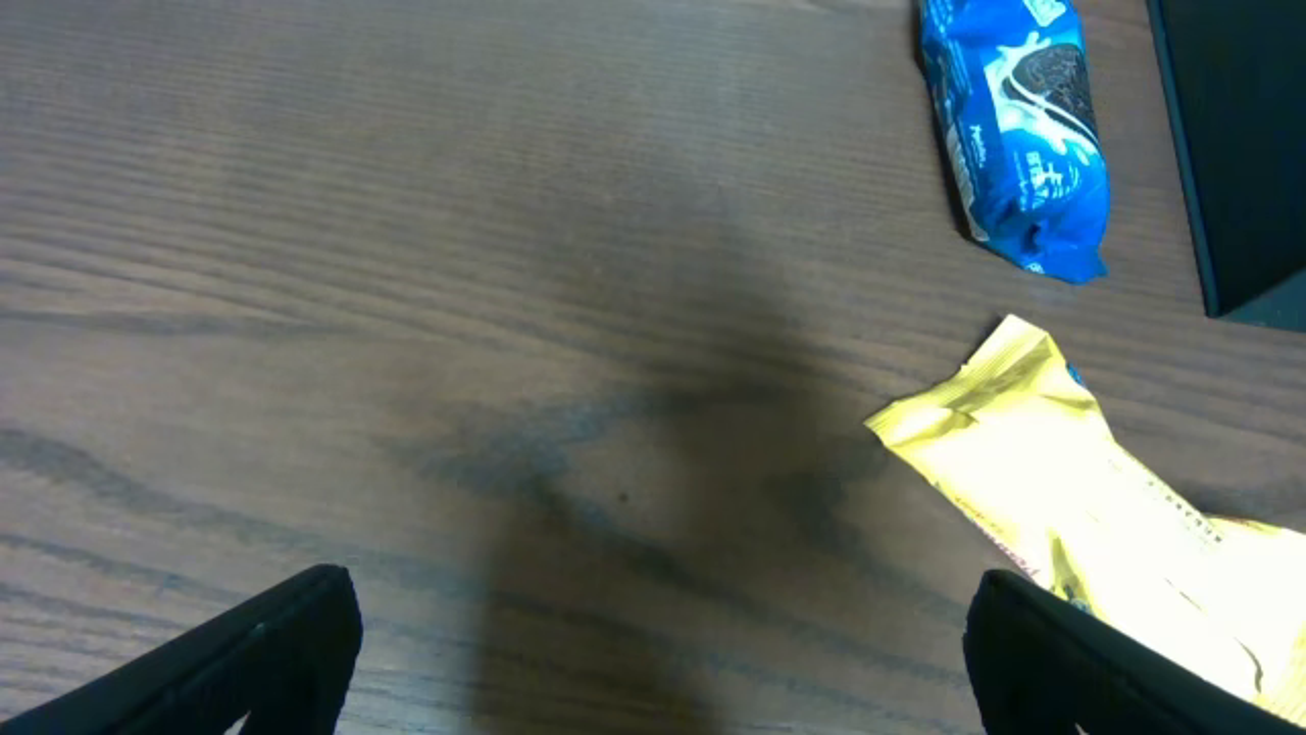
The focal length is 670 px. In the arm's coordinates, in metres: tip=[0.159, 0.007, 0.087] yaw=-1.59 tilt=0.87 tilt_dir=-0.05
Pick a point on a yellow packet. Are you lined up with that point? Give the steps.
Yellow packet: pixel (1005, 437)
Going straight down, the gripper lands at: (639, 631)
Offset right in the picture ≈ 0.100 m
Offset up in the picture ≈ 0.050 m
Picture right, in the arm's axes = (cos(yaw), sin(yaw)) = (cos(-1.59), sin(-1.59)) = (-0.019, -1.000)
Picture up, in the arm's axes = (-sin(yaw), cos(yaw)) = (1.000, -0.019)
Move = offset right * picture right + offset up * picture up = 0.100 * (-0.019, -1.000) + 0.050 * (1.000, -0.019) = (0.048, -0.101) m
New position = tip + move = (0.159, 0.007) + (0.048, -0.101) = (0.207, -0.094) m
Distance to move = sqrt(0.048^2 + (-0.101)^2) = 0.112 m
Lined up (within 0.02 m)? 0.112 >= 0.02, so no
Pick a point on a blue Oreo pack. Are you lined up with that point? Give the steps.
Blue Oreo pack: pixel (1000, 43)
Going straight down, the gripper lands at: (639, 631)
Offset right in the picture ≈ 0.124 m
Offset up in the picture ≈ 0.195 m
Picture right, in the arm's axes = (cos(yaw), sin(yaw)) = (cos(-1.59), sin(-1.59)) = (-0.019, -1.000)
Picture up, in the arm's axes = (-sin(yaw), cos(yaw)) = (1.000, -0.019)
Move = offset right * picture right + offset up * picture up = 0.124 * (-0.019, -1.000) + 0.195 * (1.000, -0.019) = (0.193, -0.128) m
New position = tip + move = (0.159, 0.007) + (0.193, -0.128) = (0.352, -0.121) m
Distance to move = sqrt(0.193^2 + (-0.128)^2) = 0.232 m
Lined up (within 0.02 m)? 0.232 >= 0.02, so no
